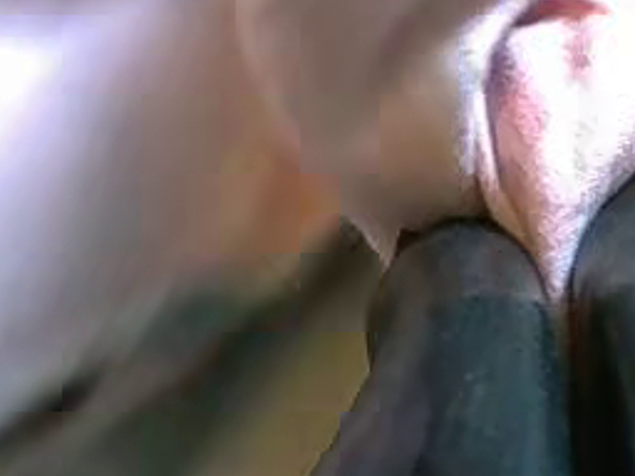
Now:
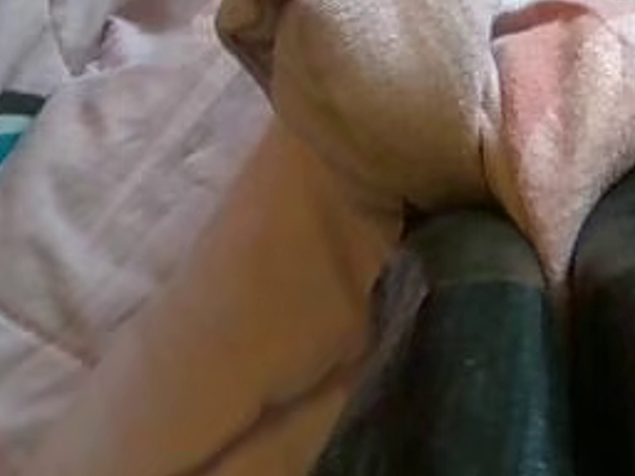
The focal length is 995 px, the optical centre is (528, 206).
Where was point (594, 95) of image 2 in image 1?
moved
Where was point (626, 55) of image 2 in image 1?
moved
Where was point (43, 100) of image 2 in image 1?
out of view
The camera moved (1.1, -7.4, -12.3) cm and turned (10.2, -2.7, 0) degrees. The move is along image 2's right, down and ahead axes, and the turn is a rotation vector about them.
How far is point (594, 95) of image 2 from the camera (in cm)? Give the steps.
In image 1: it moved, so can't triangulate
Depth ≈ 8.8 cm
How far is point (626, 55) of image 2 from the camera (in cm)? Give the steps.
In image 1: it moved, so can't triangulate
Depth ≈ 9.2 cm
